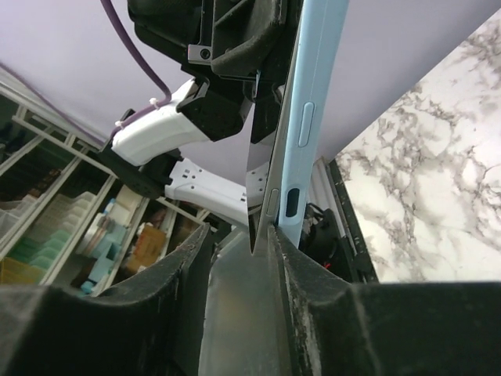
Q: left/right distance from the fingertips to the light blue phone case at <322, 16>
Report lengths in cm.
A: right: 2.5 centimeters
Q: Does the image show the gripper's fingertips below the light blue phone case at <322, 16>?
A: yes
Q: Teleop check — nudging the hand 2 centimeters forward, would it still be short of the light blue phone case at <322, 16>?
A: no
